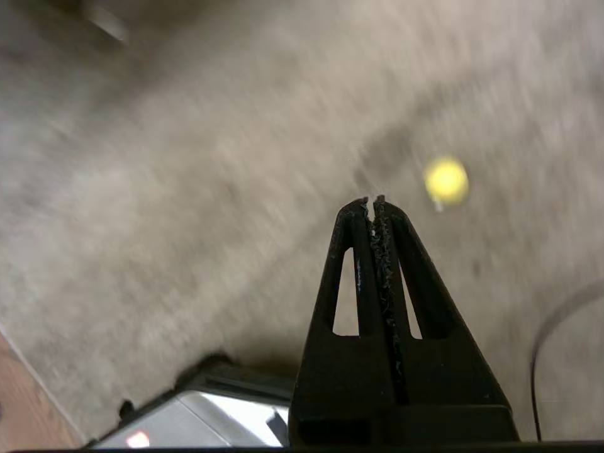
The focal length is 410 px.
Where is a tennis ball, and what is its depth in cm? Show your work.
Location: (446, 181)
Edge pixels: (436, 159), (456, 204)
Size in pixels = √((456 - 436)² + (204 - 159)²) = 49 px
True size ≈ 7.5 cm
Distance from the camera = focal length · true size / size in pixels = 410 · 7.5 / 49 = 62.8 cm
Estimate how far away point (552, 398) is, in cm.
65.4
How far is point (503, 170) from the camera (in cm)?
64.7
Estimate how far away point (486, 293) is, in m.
0.663
